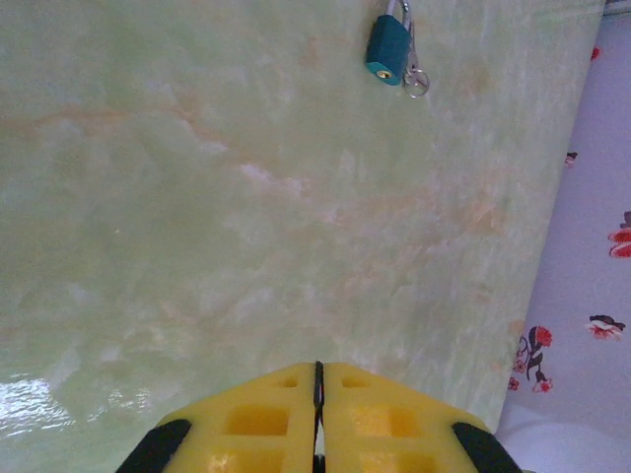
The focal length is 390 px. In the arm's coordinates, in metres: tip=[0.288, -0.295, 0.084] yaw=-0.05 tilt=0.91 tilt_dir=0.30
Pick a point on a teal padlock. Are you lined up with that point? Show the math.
Teal padlock: pixel (390, 36)
Spot straight below the gripper: (174, 289)
Offset right in the picture ≈ 0.113 m
Offset up in the picture ≈ 0.102 m
Picture right, in the arm's axes = (cos(yaw), sin(yaw)) = (cos(-0.05), sin(-0.05)) = (0.999, -0.050)
Picture up, in the arm's axes = (-sin(yaw), cos(yaw)) = (0.050, 0.999)
Move = offset right × picture right + offset up × picture up = 0.113 × (0.999, -0.050) + 0.102 × (0.050, 0.999) = (0.118, 0.096) m
Target = tip + move = (0.288, -0.295) + (0.118, 0.096) = (0.406, -0.199) m
Length of the move = √(0.118² + 0.096²) = 0.152 m
Lined up (within 0.02 m)? 0.152 ≥ 0.02, so no
